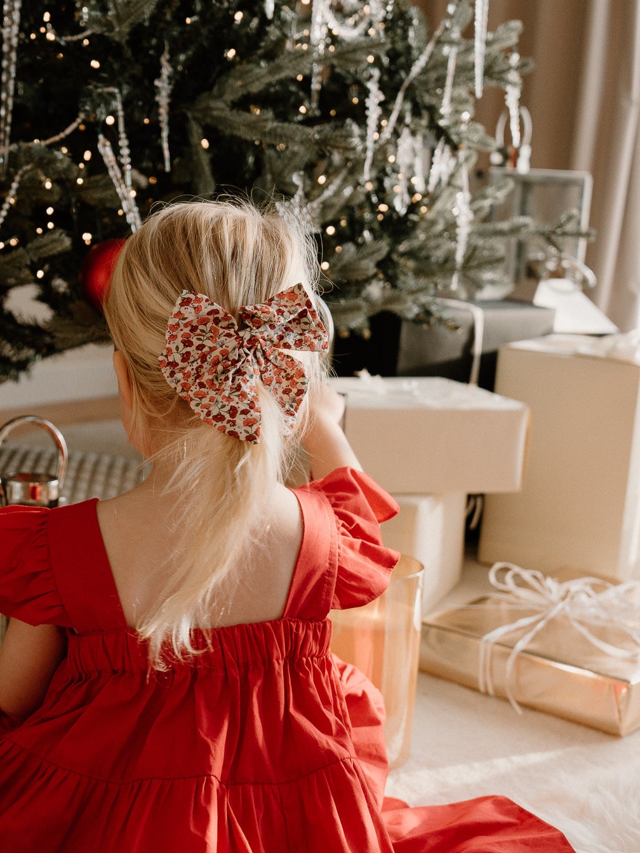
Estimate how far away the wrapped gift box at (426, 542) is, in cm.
198.5
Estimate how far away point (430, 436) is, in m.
1.92
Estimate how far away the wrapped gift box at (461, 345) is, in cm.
230.5
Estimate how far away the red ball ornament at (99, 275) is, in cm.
178.6
